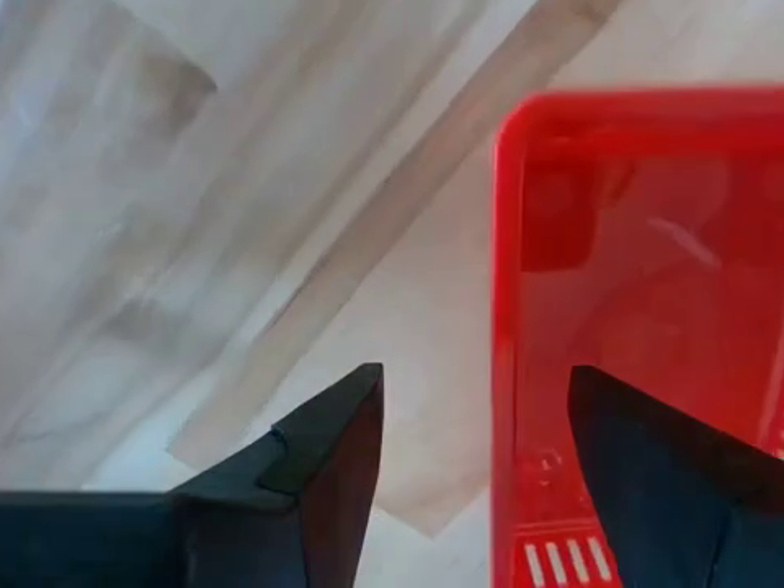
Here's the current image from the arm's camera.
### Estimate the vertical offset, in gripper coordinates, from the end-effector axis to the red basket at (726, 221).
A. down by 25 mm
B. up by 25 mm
B. up by 25 mm

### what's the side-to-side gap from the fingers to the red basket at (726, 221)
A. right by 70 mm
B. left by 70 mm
A. right by 70 mm

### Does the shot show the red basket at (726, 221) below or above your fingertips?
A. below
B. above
B. above

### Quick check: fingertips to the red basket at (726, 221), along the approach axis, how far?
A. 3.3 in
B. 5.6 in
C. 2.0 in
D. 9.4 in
C. 2.0 in

